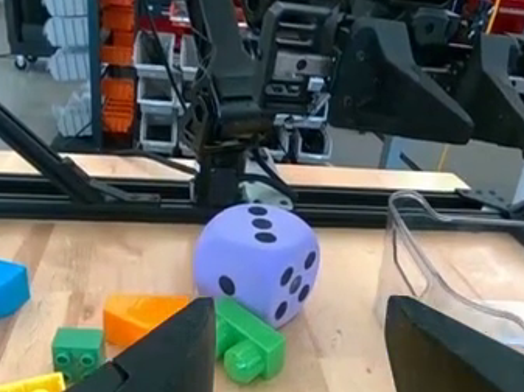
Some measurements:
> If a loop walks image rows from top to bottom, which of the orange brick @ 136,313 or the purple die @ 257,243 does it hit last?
the orange brick
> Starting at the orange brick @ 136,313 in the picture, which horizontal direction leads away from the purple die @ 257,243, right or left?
left
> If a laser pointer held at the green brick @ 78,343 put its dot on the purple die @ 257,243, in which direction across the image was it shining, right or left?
right
